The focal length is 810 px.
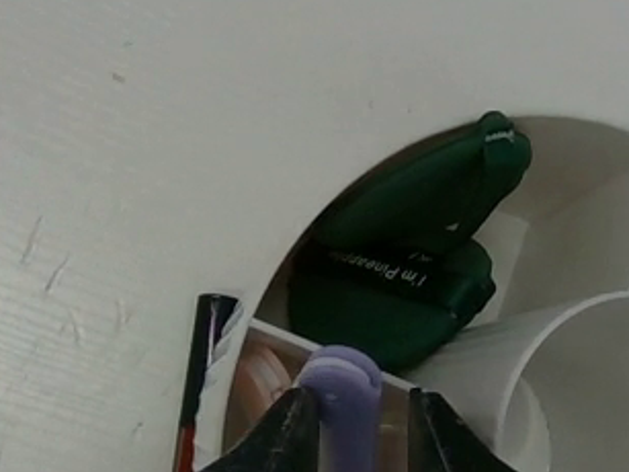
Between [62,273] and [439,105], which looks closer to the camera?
[62,273]

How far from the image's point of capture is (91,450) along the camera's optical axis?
222 millimetres

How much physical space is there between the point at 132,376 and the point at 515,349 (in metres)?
0.125

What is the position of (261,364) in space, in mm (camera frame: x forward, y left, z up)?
(162, 11, -26)

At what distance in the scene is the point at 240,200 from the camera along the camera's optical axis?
248 mm

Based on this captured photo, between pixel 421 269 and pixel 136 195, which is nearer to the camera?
pixel 421 269

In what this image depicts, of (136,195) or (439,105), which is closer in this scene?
(136,195)

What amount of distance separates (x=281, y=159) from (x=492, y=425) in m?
0.140

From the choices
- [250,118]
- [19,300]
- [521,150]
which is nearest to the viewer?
[521,150]

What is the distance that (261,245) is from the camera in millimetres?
246

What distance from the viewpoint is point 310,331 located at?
0.172 meters

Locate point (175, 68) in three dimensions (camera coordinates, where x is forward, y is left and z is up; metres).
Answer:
(0.252, 0.042, 0.050)

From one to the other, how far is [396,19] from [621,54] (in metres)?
0.086

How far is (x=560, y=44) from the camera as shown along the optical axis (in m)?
0.286

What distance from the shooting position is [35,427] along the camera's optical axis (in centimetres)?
22.1

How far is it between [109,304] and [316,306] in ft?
0.274

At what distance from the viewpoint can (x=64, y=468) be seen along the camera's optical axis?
0.220 meters

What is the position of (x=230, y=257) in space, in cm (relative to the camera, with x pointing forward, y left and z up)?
(24.3, 2.5, -0.7)

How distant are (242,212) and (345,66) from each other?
0.196 feet

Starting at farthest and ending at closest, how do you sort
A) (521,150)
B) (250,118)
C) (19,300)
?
(250,118), (19,300), (521,150)

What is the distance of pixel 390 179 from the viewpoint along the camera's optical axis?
0.524ft

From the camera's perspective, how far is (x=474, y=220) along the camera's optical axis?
175 millimetres

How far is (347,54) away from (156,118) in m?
0.065
